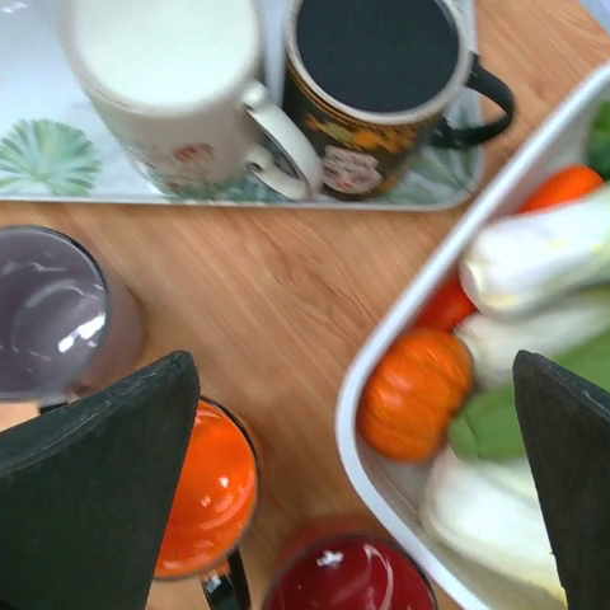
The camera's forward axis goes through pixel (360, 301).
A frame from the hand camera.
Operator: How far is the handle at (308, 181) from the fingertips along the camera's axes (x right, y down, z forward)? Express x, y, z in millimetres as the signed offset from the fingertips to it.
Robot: (-25, -88, 168)
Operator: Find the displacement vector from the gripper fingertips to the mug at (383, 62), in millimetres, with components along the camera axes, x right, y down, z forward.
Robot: (18, -145, 139)
